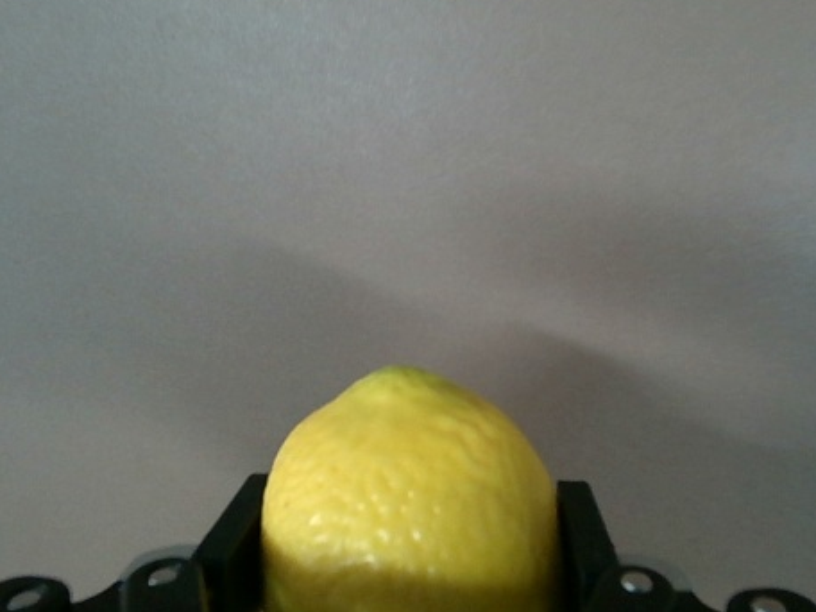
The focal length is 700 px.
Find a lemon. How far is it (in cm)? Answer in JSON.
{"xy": [410, 544], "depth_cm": 11.7}
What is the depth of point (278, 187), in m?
0.231
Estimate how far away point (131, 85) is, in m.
0.231
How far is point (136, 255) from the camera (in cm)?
24.1
